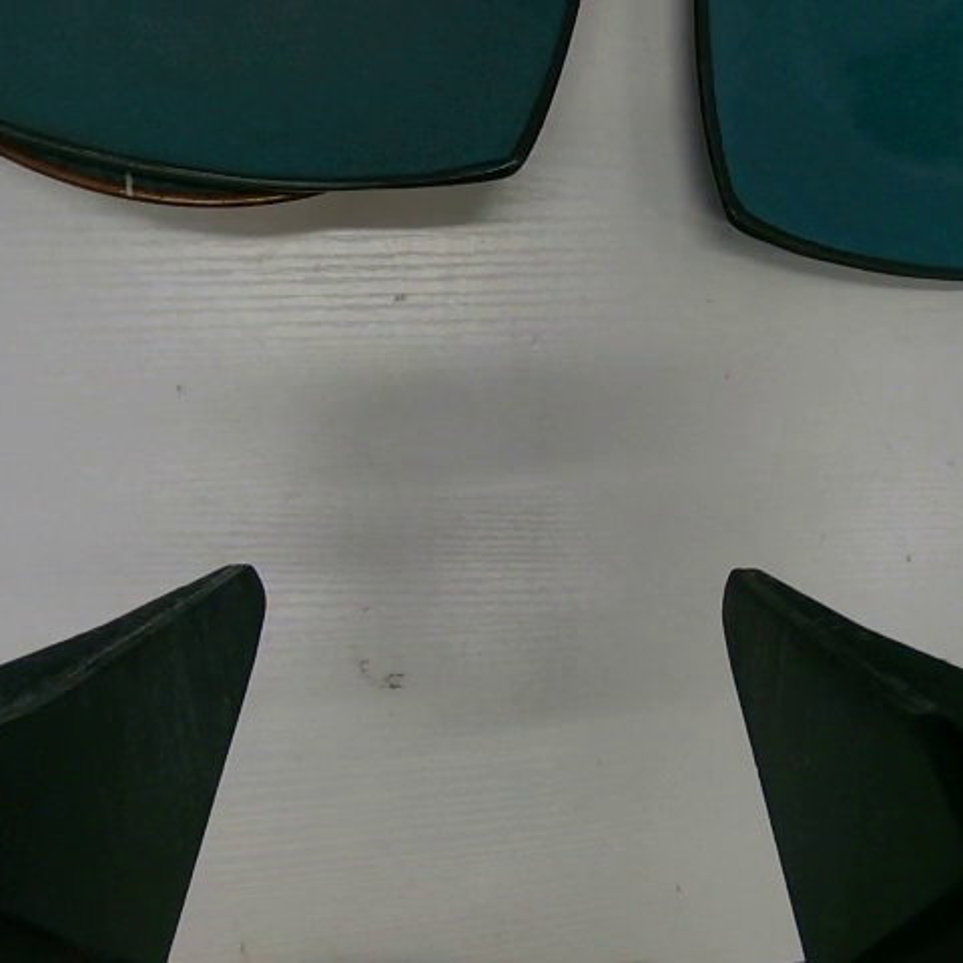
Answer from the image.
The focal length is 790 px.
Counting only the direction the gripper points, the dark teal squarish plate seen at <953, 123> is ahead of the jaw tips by 6.4 inches.
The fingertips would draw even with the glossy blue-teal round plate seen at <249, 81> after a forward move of 4.7 inches.
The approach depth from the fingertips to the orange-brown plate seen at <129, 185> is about 4.1 inches.
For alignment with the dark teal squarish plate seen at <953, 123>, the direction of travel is right.
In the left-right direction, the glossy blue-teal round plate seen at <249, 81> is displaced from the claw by 2.4 inches left.
